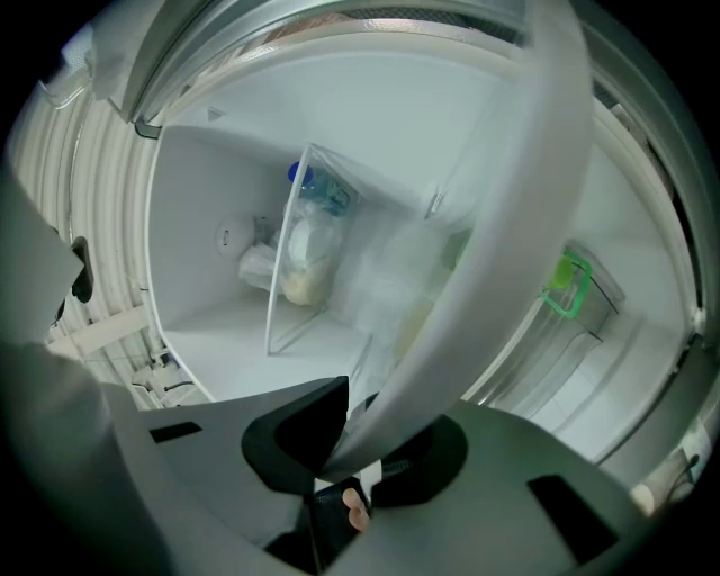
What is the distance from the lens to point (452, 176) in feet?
0.529

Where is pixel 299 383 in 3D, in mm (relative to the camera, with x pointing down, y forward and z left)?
(192, 310, 119)

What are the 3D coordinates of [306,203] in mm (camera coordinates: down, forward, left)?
(-162, 292, 97)

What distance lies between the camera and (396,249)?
46.7cm

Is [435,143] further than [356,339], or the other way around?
[356,339]

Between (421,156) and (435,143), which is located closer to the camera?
(435,143)

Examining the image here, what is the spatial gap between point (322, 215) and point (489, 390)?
443mm

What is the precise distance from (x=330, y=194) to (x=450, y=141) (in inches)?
10.12

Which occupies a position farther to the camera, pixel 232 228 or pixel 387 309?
pixel 387 309

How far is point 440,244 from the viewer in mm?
422

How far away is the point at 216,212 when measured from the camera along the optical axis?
0.286 m

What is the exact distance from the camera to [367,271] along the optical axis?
51.0 cm

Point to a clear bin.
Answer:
(306, 242)

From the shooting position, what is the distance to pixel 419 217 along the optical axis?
0.421 m

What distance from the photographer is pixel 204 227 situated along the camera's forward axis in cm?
27.6

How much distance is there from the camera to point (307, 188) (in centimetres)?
28.1

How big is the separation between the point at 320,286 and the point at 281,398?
1.371 feet

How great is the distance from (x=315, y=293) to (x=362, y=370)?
0.789 feet
